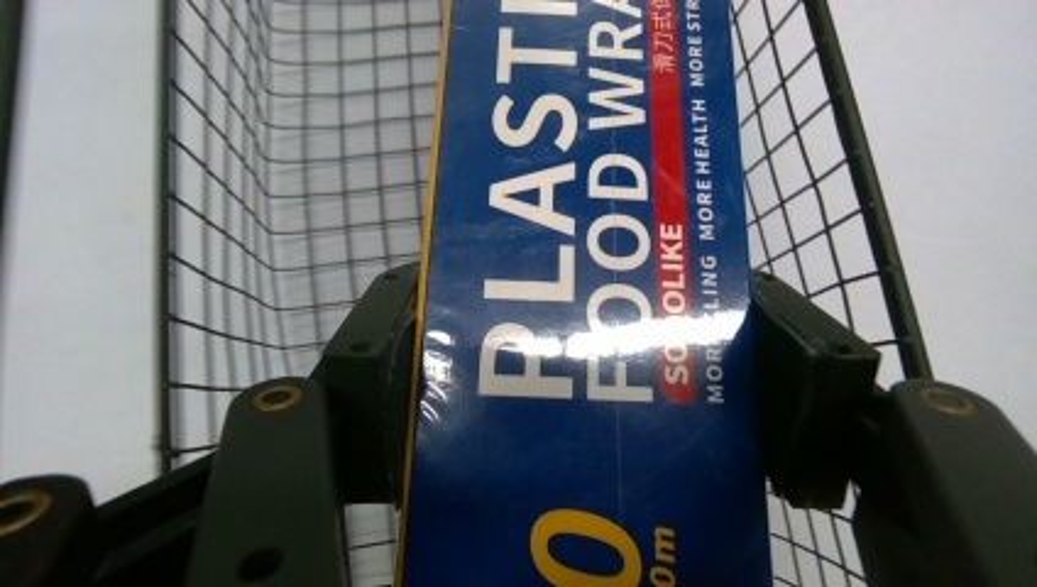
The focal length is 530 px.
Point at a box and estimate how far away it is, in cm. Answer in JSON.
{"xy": [585, 483], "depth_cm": 7.7}
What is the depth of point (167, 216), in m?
0.11
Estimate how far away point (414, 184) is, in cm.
20.2
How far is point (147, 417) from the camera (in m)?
0.18
